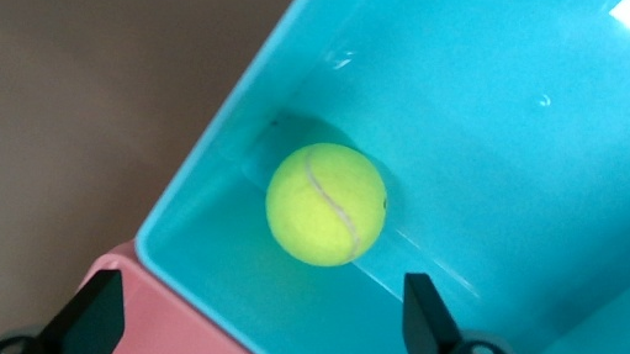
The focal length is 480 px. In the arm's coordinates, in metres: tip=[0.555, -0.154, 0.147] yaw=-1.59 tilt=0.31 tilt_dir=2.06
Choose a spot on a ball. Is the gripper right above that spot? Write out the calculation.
Ball: at (326, 205)
Going straight down, the gripper lands at: (325, 175)
Error right in the image ≈ 0.001 m
Error up in the image ≈ -0.013 m
Image right, in the arm's axes = (cos(yaw), sin(yaw)) = (cos(-1.59), sin(-1.59)) = (-0.019, -1.000)
Image up, in the arm's axes = (-sin(yaw), cos(yaw)) = (1.000, -0.019)
Move = error right × image right + error up × image up = 0.001 × (-0.019, -1.000) + (-0.013) × (1.000, -0.019) = (-0.013, -0.001) m
Target = tip + move = (0.555, -0.154) + (-0.013, -0.001) = (0.542, -0.155) m
Length of the move = √((-0.013)² + (-0.001)²) = 0.013 m
Lined up (within 0.02 m)? 0.013 < 0.02, so yes
